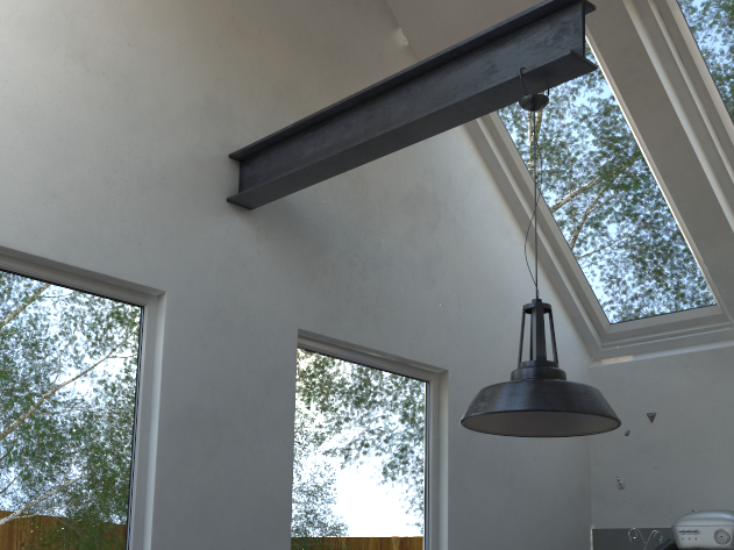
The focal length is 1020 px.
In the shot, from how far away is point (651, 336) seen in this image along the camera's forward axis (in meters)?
5.76

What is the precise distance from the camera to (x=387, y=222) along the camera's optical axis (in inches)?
195

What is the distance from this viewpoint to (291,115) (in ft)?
15.1

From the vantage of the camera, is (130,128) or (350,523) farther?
(350,523)

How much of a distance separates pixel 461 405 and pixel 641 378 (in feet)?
3.79

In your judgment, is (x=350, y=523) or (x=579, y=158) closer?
(x=350, y=523)

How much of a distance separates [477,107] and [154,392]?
153cm

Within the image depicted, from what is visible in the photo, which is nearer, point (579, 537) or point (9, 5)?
point (9, 5)

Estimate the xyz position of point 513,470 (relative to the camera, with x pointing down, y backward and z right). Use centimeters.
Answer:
(98, -526, 71)

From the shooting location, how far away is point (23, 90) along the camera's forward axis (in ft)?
11.9

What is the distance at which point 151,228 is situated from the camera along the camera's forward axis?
391cm

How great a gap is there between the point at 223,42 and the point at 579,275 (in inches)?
95.5

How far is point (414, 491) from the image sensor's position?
189 inches

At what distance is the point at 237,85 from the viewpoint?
442cm

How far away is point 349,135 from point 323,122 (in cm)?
17

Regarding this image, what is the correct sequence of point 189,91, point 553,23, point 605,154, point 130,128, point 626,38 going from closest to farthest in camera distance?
1. point 553,23
2. point 130,128
3. point 189,91
4. point 626,38
5. point 605,154

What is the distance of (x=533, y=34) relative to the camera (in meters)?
3.40

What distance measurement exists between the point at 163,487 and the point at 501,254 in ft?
8.25

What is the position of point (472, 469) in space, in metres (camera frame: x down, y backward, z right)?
(0.94, -5.03, 0.50)

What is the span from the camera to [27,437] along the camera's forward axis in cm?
341

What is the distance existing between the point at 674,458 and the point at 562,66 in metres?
2.84

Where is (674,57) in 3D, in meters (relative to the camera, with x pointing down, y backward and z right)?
(-0.91, -4.89, 1.29)

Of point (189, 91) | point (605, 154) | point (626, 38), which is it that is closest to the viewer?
point (189, 91)
